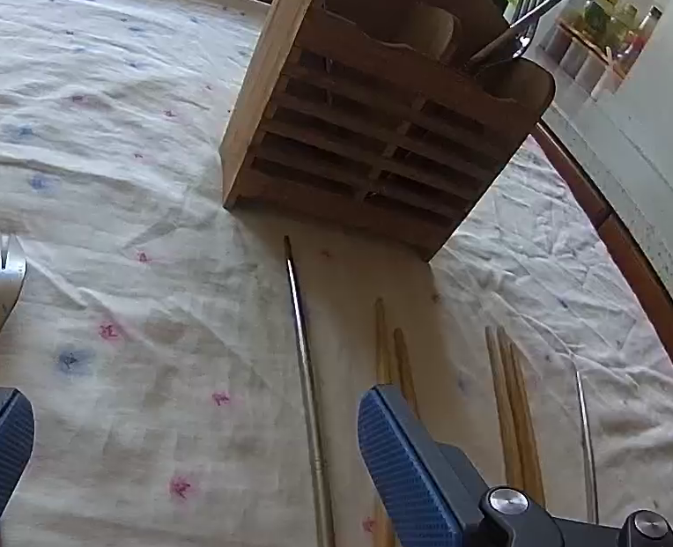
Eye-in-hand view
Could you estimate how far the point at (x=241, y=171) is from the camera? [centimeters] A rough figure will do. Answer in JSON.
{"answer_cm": 27}

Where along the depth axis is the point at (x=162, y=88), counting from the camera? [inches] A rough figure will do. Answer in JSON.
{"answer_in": 13}

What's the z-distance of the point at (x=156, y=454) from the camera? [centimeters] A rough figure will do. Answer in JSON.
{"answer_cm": 17}

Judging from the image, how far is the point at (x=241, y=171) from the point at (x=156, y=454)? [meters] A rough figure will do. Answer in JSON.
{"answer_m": 0.15}

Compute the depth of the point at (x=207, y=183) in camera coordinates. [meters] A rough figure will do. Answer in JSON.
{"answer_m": 0.29}

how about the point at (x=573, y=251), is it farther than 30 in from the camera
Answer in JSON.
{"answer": false}

